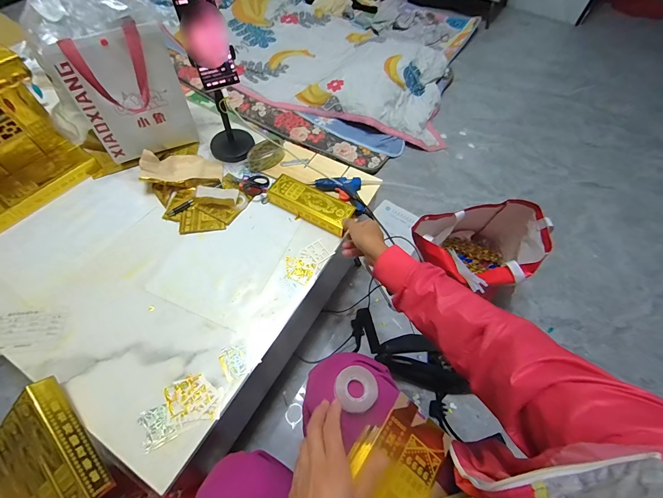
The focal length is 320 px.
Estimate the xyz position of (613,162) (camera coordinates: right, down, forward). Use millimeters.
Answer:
(1038, -317, 1183)

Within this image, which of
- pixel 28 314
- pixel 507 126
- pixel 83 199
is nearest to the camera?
pixel 28 314

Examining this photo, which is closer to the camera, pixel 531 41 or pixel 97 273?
pixel 97 273

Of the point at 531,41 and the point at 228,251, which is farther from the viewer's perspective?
the point at 531,41

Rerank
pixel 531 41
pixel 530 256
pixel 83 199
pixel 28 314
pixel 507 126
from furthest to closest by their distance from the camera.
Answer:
pixel 531 41
pixel 507 126
pixel 530 256
pixel 83 199
pixel 28 314

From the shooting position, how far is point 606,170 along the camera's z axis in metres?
1.173

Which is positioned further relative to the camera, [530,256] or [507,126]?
[507,126]

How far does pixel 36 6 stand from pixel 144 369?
0.635 m

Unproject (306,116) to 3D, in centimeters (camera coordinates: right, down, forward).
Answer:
(-10.8, -56.6, 137.0)

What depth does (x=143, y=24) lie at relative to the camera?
0.593 meters

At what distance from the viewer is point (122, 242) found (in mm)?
676

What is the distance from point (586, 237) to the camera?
3.479ft

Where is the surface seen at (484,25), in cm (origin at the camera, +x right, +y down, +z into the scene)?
(81.5, -118.7, 171.1)

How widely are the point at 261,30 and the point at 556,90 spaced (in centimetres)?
146.3

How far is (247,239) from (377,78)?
0.989 meters

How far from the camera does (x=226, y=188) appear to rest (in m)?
0.754

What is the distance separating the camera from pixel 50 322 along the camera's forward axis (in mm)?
591

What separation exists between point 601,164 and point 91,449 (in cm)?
164.6

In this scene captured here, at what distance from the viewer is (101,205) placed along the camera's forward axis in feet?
2.341

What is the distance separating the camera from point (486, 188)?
1.215 meters

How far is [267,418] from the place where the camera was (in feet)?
2.732

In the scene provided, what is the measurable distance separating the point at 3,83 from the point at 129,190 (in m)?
0.259

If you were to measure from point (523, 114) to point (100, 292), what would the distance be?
1654 mm
